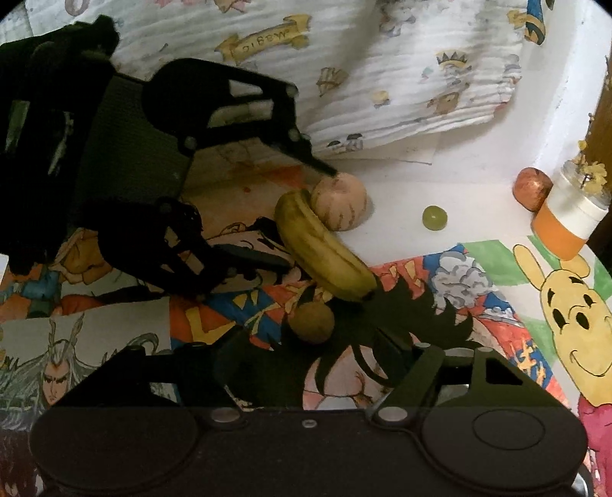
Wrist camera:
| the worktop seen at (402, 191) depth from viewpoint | 30.7 cm. |
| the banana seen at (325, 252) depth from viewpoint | 19.9 cm. |
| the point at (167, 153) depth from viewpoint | 12.8 cm. |
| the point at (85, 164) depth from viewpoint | 10.4 cm. |
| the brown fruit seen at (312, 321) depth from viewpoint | 17.2 cm. |
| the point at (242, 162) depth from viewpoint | 24.9 cm. |
